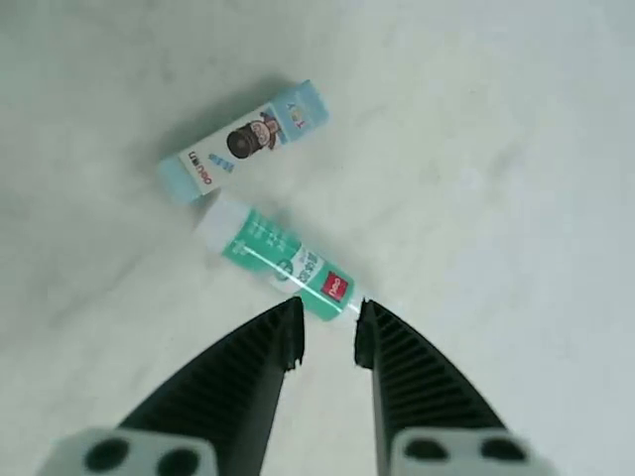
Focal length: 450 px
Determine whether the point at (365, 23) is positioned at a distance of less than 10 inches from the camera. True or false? True.
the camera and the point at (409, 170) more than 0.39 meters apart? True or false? False.
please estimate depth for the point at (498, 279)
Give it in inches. 9 inches.
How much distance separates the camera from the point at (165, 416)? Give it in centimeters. 8 centimeters.
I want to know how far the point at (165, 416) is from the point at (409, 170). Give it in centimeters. 15 centimeters.
